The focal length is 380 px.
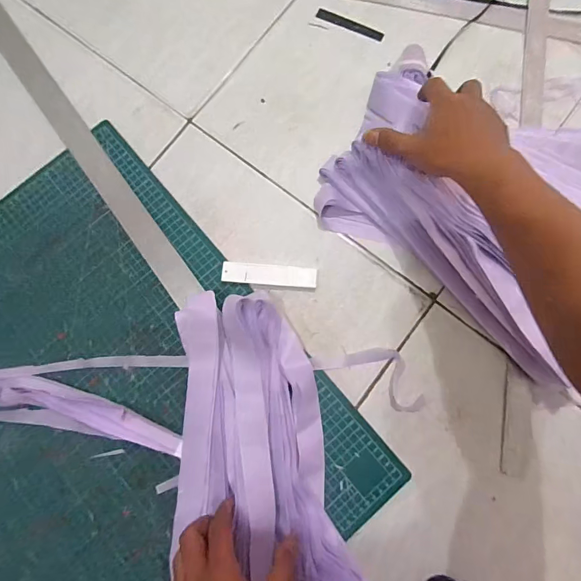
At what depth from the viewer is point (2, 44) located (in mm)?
544

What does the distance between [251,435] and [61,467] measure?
0.234 metres

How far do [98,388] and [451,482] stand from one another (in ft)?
1.413

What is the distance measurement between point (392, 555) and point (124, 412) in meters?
0.347

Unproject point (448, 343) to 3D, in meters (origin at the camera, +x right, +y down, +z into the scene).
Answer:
(0.191, 0.063, 0.460)

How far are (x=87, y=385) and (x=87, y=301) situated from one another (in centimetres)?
10.3

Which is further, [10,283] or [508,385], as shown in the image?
[10,283]

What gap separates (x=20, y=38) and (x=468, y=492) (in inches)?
33.58

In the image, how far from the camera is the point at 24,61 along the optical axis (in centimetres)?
54.0

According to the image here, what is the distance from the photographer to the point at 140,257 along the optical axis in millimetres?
490

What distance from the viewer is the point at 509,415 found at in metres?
0.442

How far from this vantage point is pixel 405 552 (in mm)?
437

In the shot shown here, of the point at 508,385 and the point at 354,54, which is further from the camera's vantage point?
the point at 354,54

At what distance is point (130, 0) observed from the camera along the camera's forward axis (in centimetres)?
56.4

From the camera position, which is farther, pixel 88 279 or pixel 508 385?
pixel 88 279

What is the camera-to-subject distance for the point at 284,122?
499mm

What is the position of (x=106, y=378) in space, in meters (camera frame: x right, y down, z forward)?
(-0.224, 0.106, 0.476)

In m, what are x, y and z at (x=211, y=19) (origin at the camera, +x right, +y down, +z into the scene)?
(-0.116, -0.398, 0.543)

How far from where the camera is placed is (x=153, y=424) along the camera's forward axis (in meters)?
0.465

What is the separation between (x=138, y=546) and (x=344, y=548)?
23.1 centimetres

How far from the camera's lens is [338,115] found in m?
0.490
